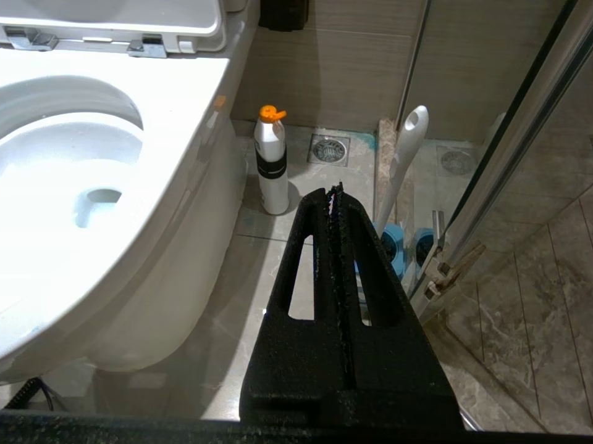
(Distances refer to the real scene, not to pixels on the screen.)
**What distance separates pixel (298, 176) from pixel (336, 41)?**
Around 0.30 m

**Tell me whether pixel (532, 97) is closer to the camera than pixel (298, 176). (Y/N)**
Y

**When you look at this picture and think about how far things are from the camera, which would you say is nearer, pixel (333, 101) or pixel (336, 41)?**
Pixel (336, 41)

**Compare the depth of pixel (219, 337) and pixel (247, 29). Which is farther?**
Pixel (219, 337)

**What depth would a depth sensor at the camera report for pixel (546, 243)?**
Around 0.82 m

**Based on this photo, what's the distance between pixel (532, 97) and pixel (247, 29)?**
Around 0.45 m

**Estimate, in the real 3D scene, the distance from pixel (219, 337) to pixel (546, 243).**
Around 0.69 m

